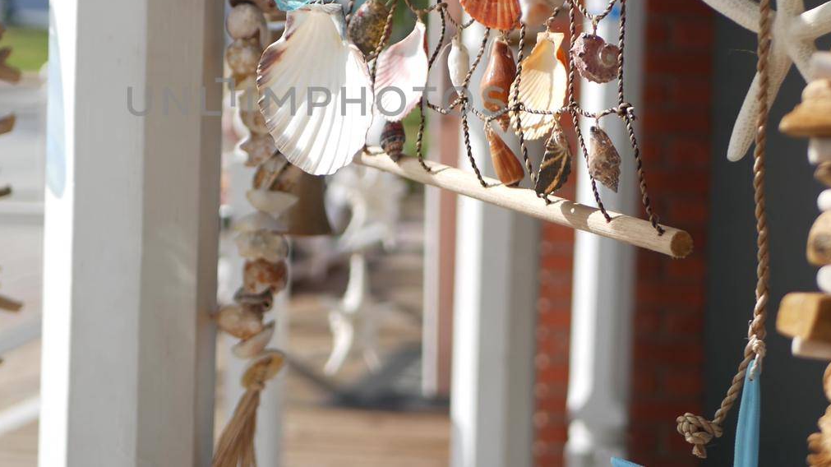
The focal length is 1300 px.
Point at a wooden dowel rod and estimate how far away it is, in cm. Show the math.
Position in the image: (536, 204)
Opposite edges: (357, 156), (691, 248)
Size in the image = sqrt((691 - 357)^2 + (248 - 156)^2) = 346 px
Physical size: about 17.4 cm
Depth = focal length * physical size / size in the image = 1300 * 17.4 / 346 = 65.4 cm
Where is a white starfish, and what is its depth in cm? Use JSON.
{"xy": [786, 14], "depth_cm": 60.8}
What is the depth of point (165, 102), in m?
0.816
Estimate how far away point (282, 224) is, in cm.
89.6
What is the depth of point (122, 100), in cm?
81.4
